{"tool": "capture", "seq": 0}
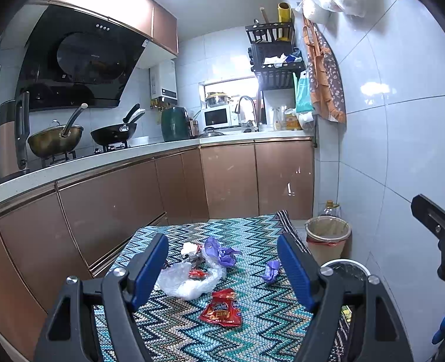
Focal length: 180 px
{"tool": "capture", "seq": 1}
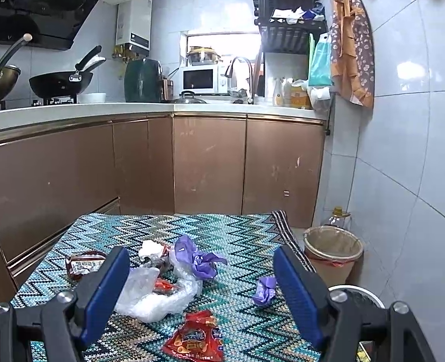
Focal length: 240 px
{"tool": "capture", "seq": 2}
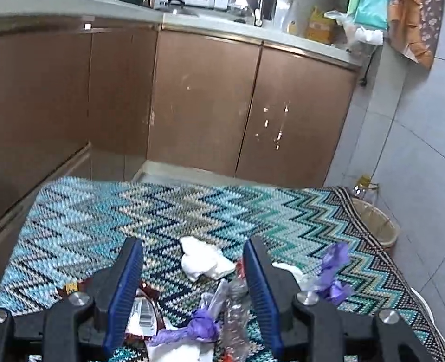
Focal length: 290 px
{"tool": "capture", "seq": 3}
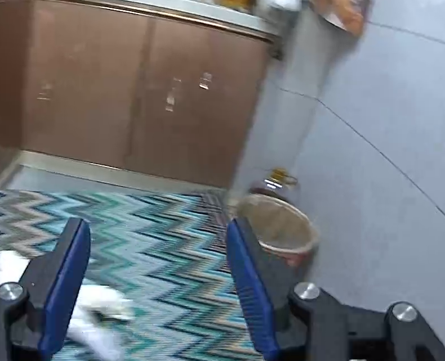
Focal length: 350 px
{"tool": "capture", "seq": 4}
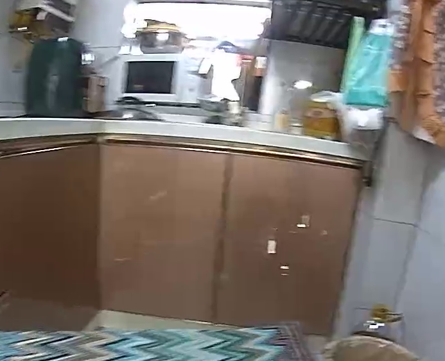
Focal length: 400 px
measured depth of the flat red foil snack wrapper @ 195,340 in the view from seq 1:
26 centimetres.
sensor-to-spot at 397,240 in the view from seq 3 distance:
69 centimetres.
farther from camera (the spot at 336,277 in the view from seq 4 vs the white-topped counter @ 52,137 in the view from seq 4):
The spot at 336,277 in the view from seq 4.
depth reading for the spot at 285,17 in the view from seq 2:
150 centimetres.
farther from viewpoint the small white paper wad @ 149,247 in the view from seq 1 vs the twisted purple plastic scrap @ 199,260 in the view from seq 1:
The small white paper wad.
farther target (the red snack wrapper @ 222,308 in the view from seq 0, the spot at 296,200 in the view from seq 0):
The spot at 296,200 in the view from seq 0.
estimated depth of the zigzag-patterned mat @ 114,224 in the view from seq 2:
39 centimetres.
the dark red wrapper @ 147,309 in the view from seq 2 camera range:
26 centimetres.
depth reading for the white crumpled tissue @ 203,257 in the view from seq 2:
36 centimetres.
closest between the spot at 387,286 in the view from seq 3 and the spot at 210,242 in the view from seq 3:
The spot at 210,242 in the view from seq 3.
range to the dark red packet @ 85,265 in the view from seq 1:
38 centimetres.
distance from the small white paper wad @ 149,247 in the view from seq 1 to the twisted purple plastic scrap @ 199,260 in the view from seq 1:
14 centimetres.
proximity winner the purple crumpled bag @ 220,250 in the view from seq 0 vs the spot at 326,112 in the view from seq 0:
The purple crumpled bag @ 220,250 in the view from seq 0.
